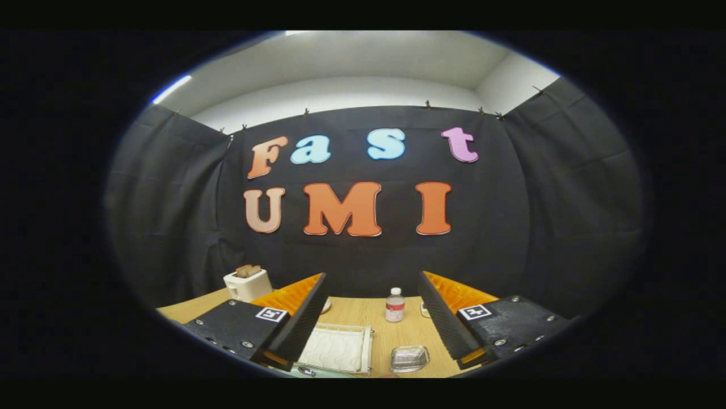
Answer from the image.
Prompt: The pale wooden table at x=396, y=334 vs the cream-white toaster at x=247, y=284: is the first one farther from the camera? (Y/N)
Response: N

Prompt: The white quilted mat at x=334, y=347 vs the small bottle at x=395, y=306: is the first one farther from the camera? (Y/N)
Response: N

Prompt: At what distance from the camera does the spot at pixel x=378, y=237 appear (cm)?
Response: 69.0

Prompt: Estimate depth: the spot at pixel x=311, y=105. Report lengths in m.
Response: 1.278

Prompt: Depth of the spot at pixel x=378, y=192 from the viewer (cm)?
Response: 69.1

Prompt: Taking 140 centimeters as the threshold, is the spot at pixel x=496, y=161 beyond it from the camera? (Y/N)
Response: N

